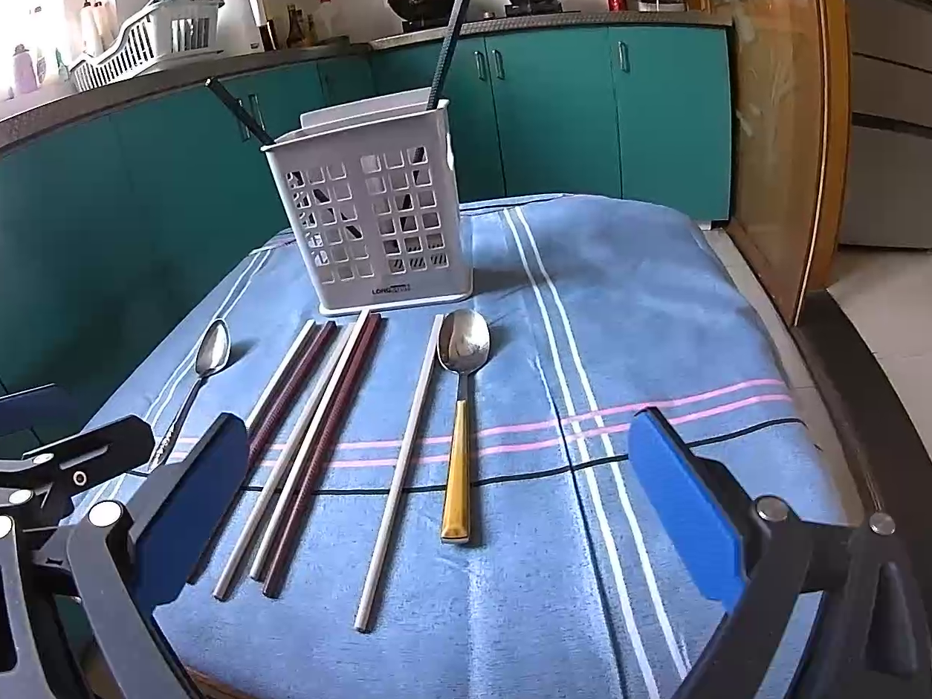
[request] How far off is the tall white lattice basket seen at 363,176 from whoever took this picture? I need it in inches. Round it.
[reply] 13
[request] Determine whether the tall white lattice basket seen at 363,176 is narrower than 13 inches.
[reply] yes
[request] Which would the camera see as farther away: the chopstick seen at 429,358 or the blue striped cloth?
[reply] chopstick
